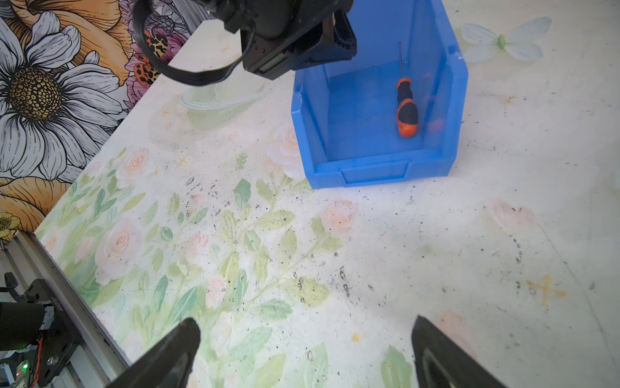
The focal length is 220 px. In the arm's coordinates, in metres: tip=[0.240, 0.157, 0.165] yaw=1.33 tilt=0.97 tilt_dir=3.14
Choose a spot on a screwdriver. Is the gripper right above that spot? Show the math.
Screwdriver: pixel (408, 109)
Spot straight below the gripper: (350, 322)
Offset right in the picture: about 0.099 m
Offset up in the picture: about 0.228 m
Picture right, in the arm's axes = (cos(yaw), sin(yaw)) = (cos(1.33), sin(1.33)) = (0.238, 0.971)
Picture up, in the arm's axes = (-sin(yaw), cos(yaw)) = (-0.971, 0.238)
Move = offset right * picture right + offset up * picture up = 0.099 * (0.238, 0.971) + 0.228 * (-0.971, 0.238) = (-0.198, 0.150) m
Target = tip + move = (0.240, 0.157) + (-0.198, 0.150) = (0.042, 0.307) m
Length of the move = sqrt((-0.198)^2 + 0.150^2) = 0.248 m
Lined up (within 0.02 m)? 0.248 >= 0.02, so no
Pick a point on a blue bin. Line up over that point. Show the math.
Blue bin: pixel (341, 130)
Spot straight below the gripper: (350, 322)
Offset right in the picture: about 0.010 m (measured parallel to the ground, though from here the point appears left of the landing spot)
Offset up in the picture: about 0.245 m
Picture right, in the arm's axes = (cos(yaw), sin(yaw)) = (cos(1.33), sin(1.33)) = (0.238, 0.971)
Picture up, in the arm's axes = (-sin(yaw), cos(yaw)) = (-0.971, 0.238)
Move = offset right * picture right + offset up * picture up = 0.010 * (0.238, 0.971) + 0.245 * (-0.971, 0.238) = (-0.236, 0.068) m
Target = tip + move = (0.240, 0.157) + (-0.236, 0.068) = (0.004, 0.225) m
Length of the move = sqrt((-0.236)^2 + 0.068^2) = 0.246 m
Already lined up (within 0.02 m)? 0.246 >= 0.02, so no
